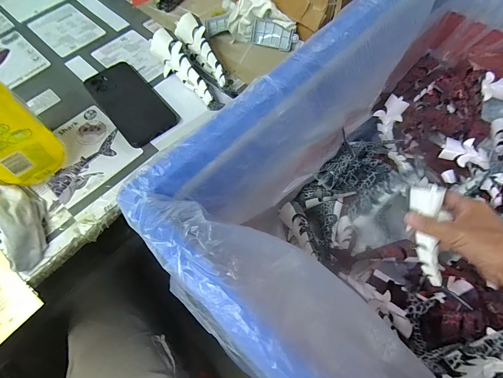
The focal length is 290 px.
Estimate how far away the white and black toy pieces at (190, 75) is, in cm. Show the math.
Opposite edges: (157, 29), (212, 110)
Physical span across the line of sight ≈ 14.8 cm
Span in pixels = √((212 - 157)² + (110 - 29)²) = 98 px
Distance from the camera = focal length × physical span / span in pixels = 290 × 14.8 / 98 = 43.8 cm
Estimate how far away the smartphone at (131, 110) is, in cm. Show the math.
Opposite edges: (103, 70), (160, 135)
Physical span across the line of sight ≈ 13.0 cm
Span in pixels = √((160 - 103)² + (135 - 70)²) = 86 px
Distance from the camera = focal length × physical span / span in pixels = 290 × 13.0 / 86 = 43.8 cm
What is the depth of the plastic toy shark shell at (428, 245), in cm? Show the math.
Opposite edges: (425, 186), (441, 286)
Physical span across the line of sight ≈ 14.3 cm
Span in pixels = √((441 - 425)² + (286 - 186)²) = 101 px
Distance from the camera = focal length × physical span / span in pixels = 290 × 14.3 / 101 = 41.1 cm
